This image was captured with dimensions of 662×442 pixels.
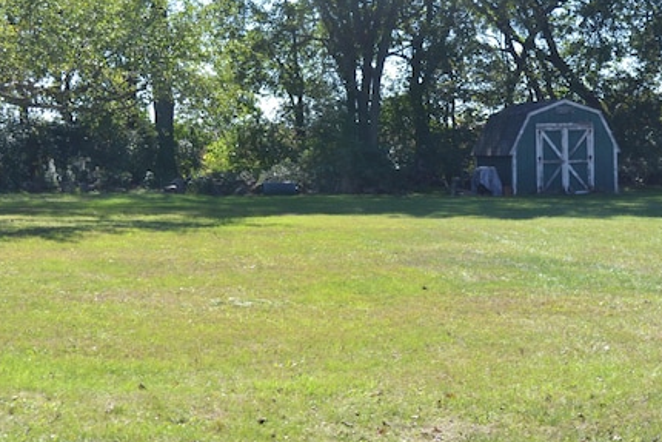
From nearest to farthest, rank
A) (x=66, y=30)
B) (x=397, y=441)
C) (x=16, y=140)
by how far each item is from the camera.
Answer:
(x=397, y=441) → (x=66, y=30) → (x=16, y=140)

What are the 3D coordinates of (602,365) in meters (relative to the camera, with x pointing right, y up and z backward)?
(2.25, -1.20, -10.09)

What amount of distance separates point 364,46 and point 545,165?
863 cm

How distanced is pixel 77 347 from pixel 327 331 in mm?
2475

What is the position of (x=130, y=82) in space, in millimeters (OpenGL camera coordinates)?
(-5276, 3637, -31994)

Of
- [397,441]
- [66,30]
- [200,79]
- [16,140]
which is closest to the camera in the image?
[397,441]

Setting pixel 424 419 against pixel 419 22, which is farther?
pixel 419 22

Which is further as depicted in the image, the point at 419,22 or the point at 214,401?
the point at 419,22

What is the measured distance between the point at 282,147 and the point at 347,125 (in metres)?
3.52

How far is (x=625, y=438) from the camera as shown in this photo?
309 inches

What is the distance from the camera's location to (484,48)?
49093 mm

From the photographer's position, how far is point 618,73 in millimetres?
50129

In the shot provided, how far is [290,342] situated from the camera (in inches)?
445

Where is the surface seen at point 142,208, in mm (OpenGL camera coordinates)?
(-5275, 345, -33981)

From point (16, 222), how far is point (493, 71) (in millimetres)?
27206

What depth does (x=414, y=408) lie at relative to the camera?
28.3ft

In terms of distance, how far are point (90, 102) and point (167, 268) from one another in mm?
14751

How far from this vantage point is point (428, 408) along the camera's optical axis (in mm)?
8635

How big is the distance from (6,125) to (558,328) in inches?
1422

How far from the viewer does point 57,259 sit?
59.8 ft

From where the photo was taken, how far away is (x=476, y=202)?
37.5 meters

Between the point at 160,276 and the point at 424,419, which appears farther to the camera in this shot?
the point at 160,276

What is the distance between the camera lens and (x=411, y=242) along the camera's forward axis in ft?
70.5
